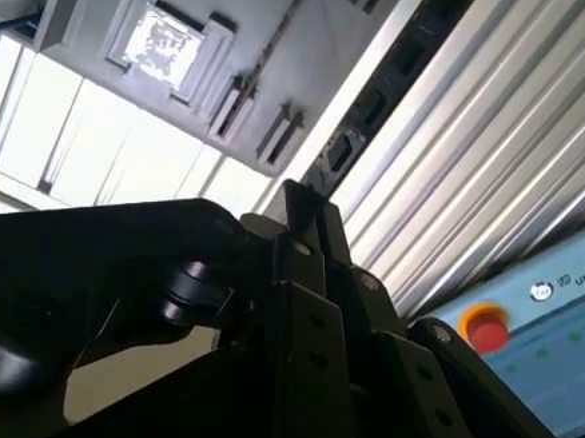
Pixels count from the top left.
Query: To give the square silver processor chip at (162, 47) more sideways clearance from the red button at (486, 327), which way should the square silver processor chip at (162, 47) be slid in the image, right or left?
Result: Left.
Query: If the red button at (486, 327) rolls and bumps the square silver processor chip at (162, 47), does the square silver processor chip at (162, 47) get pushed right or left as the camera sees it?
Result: Left.
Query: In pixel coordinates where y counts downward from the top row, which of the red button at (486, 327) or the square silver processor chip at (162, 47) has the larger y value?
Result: The red button.
